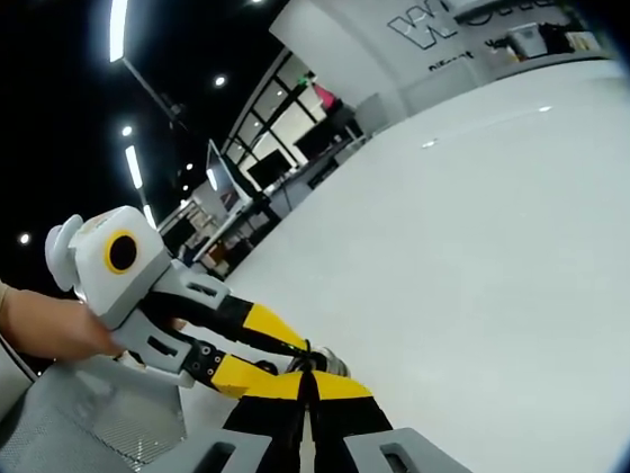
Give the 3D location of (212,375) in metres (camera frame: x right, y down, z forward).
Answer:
(-0.059, 0.079, 0.110)

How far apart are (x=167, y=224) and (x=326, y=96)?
3.959 meters

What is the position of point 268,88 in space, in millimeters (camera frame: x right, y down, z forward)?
(-702, -2334, 3161)

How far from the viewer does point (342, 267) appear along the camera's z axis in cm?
25.8

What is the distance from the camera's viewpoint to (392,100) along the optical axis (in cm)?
181.5

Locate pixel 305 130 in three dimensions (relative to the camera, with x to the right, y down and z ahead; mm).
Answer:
(-137, -1650, 3427)

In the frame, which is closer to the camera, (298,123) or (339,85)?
(339,85)

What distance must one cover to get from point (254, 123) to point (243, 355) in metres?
4.266

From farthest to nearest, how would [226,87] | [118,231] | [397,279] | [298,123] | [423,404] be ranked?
[298,123]
[226,87]
[397,279]
[118,231]
[423,404]

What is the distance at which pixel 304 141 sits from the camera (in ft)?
10.343

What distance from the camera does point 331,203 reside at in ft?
1.704

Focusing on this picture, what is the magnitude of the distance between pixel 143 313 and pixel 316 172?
83.29 inches

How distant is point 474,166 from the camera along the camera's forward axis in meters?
0.237

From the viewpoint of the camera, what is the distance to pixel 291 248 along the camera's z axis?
0.437 metres

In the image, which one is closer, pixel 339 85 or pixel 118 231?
pixel 118 231

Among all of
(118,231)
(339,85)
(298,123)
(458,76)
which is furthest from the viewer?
(298,123)

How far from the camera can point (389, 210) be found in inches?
11.71

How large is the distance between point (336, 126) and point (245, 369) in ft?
7.999

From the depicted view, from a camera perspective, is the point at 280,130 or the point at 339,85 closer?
the point at 339,85

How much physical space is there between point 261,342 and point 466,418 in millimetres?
131

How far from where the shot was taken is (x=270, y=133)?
3.803 metres

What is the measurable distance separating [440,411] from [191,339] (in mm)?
148

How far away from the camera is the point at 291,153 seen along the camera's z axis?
384.8cm
